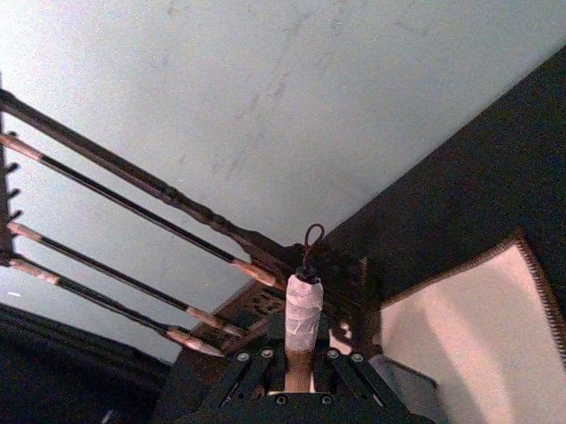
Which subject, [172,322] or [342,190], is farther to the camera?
[172,322]

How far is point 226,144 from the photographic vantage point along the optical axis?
41.6cm

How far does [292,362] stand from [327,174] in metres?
0.296

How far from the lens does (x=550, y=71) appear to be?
0.879 ft

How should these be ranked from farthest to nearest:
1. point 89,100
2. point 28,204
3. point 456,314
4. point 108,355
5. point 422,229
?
point 108,355 > point 28,204 > point 89,100 > point 422,229 > point 456,314

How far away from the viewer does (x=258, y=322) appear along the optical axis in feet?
1.236

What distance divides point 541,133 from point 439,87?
0.102 m

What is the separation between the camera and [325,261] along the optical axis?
11.86 inches

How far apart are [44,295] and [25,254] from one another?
186 millimetres

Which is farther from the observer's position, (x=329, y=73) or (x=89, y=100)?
(x=89, y=100)

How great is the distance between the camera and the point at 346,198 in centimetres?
44.2

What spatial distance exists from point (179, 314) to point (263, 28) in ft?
2.212

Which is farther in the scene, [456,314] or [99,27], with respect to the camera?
[99,27]

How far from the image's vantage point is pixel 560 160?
225 millimetres

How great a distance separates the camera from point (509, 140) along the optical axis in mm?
272

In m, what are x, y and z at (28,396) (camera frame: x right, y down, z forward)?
(-0.639, 0.466, 0.875)

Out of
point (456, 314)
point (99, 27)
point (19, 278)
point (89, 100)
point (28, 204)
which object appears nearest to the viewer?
point (456, 314)

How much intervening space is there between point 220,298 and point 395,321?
1.565ft

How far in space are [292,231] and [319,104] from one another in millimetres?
208

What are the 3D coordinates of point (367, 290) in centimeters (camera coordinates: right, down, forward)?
(7.7, 6.9, 30.9)

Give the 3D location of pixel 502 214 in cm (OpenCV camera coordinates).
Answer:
(15.6, 0.1, 24.4)

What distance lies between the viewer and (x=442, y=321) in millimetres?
242

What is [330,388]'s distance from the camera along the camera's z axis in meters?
0.145
